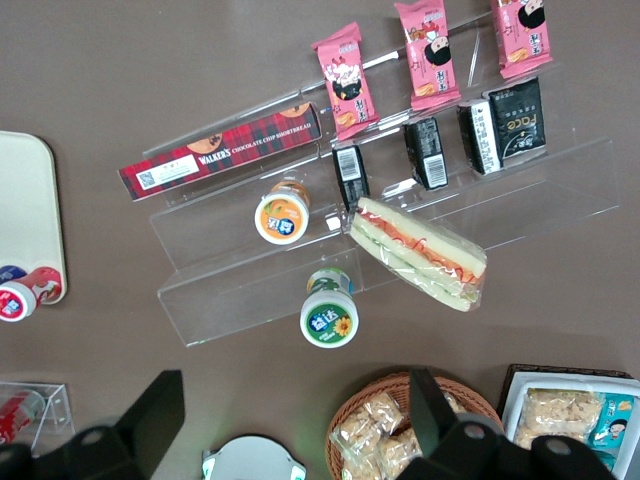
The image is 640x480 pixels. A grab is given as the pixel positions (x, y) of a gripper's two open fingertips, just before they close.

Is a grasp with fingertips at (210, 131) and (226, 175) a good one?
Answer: Yes

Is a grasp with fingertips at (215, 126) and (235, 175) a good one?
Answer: Yes

